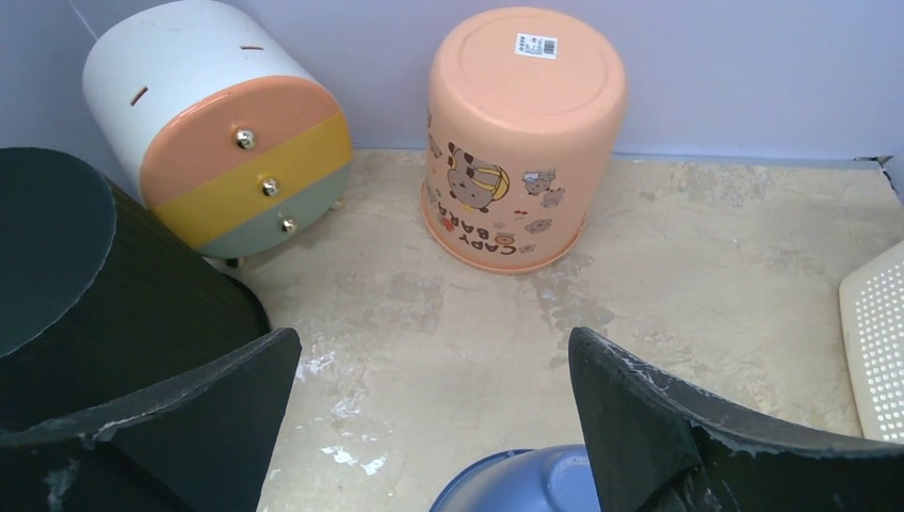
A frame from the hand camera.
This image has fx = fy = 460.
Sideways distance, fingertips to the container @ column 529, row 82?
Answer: Right 77 mm.
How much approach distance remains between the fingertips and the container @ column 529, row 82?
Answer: 348 mm.
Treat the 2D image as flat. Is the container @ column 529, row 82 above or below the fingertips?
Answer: Above.
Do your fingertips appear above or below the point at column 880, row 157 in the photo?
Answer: Below.
